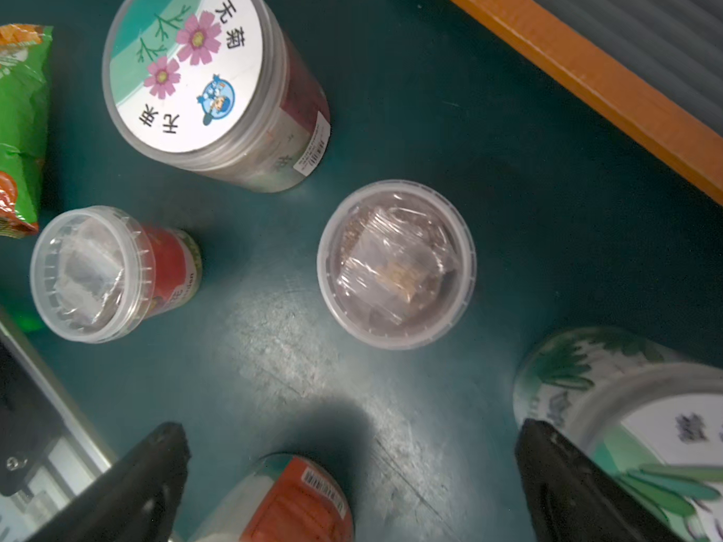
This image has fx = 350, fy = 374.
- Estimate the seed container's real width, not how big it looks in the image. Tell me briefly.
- roughly 2.7 inches
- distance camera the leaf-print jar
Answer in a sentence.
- I'd estimate 4.5 inches.
